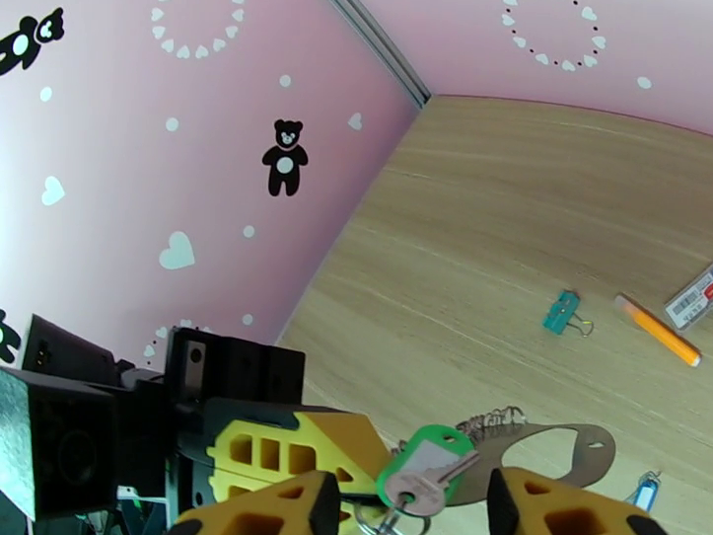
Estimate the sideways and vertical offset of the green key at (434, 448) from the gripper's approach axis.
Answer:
right by 0.6 cm / down by 2.2 cm
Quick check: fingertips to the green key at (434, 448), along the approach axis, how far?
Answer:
3.2 cm
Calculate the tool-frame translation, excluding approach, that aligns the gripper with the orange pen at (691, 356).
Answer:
right by 31.3 cm / down by 15.8 cm
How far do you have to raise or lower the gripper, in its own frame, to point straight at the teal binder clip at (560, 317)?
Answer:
down by 17.5 cm
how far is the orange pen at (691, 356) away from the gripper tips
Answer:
42.2 cm
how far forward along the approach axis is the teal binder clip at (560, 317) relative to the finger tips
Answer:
35.5 cm
